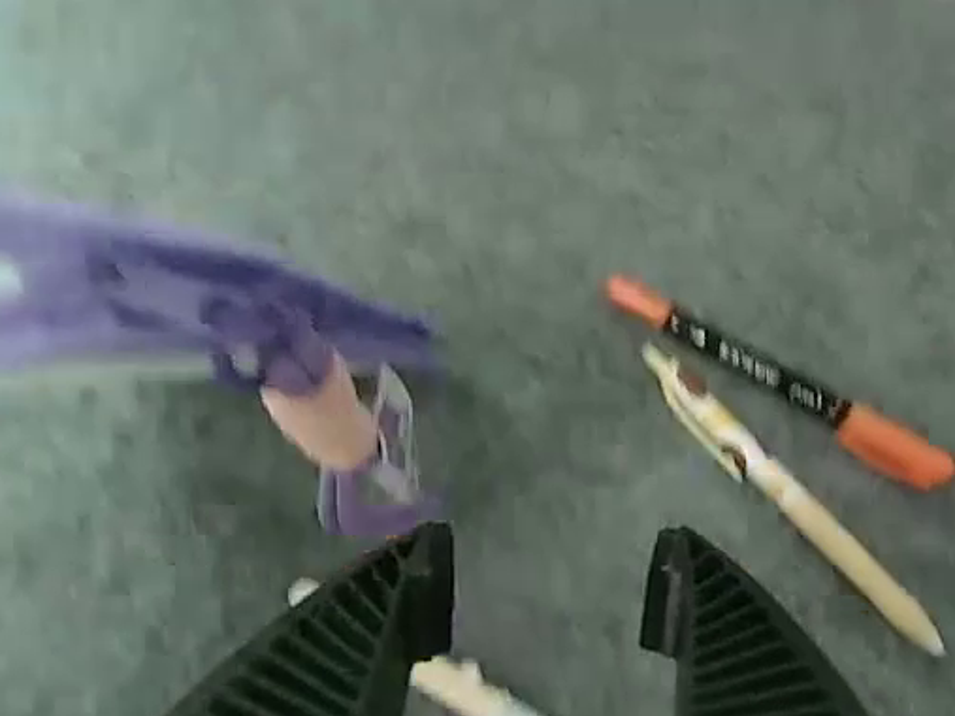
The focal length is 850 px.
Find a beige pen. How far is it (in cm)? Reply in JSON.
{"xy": [790, 500], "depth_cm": 29.6}
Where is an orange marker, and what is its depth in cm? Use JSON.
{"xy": [780, 383], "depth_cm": 30.9}
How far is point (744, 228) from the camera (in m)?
0.343
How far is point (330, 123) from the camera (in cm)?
36.2
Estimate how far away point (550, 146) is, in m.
0.357
